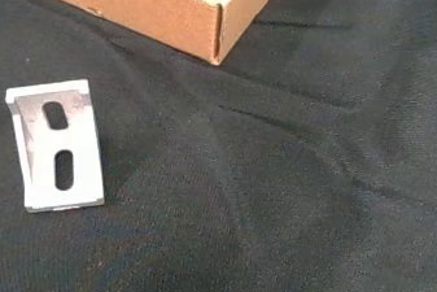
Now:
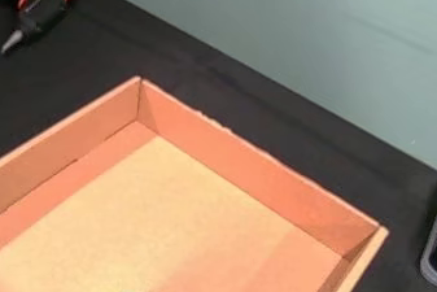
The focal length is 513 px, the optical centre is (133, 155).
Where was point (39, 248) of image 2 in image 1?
out of view
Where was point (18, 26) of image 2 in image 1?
out of view
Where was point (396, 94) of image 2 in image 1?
out of view
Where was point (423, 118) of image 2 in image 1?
out of view
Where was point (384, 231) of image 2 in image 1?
out of view
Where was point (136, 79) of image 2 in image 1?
out of view
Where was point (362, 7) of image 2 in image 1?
out of view
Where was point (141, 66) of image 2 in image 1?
out of view
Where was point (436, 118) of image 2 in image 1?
out of view
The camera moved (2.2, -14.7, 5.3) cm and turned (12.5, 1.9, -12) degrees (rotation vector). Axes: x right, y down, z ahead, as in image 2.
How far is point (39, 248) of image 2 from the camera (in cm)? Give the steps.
Match in image 1: out of view, so can't triangulate
Estimated depth ≈ 31.6 cm
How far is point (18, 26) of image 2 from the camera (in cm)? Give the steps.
Match in image 1: out of view, so can't triangulate
Estimated depth ≈ 45.7 cm
